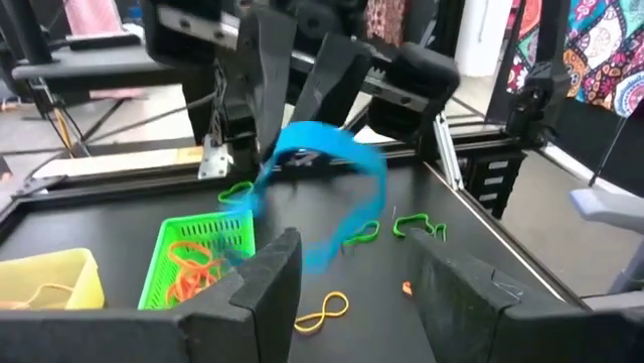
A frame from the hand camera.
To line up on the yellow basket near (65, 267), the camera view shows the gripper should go down.
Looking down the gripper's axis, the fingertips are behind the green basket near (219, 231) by 30 centimeters.
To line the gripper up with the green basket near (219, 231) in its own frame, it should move 15 centimeters left and 15 centimeters down.
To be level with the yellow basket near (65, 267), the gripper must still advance 21 centimeters.
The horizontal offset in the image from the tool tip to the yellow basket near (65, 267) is 30 centimeters left.
